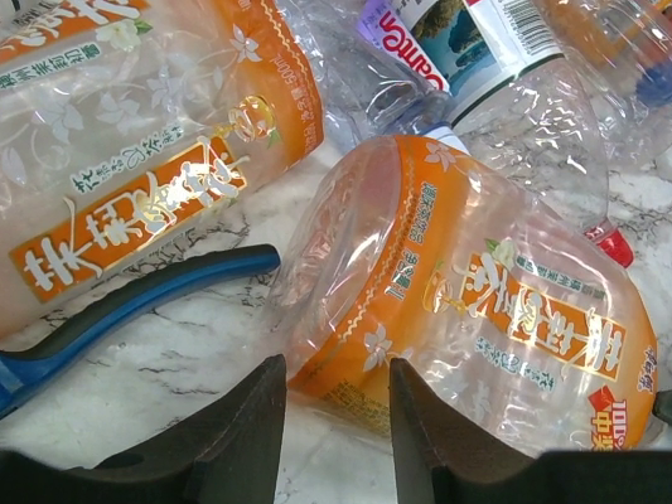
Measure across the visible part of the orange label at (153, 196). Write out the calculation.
Actual size ≈ 8.0 cm
Endpoints: (21, 274), (229, 152)
Size in the image = √((229 - 21)² + (274 - 152)²) = 241 px
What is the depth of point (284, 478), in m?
0.193
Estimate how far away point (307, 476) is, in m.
0.197
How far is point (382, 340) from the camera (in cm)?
14.7
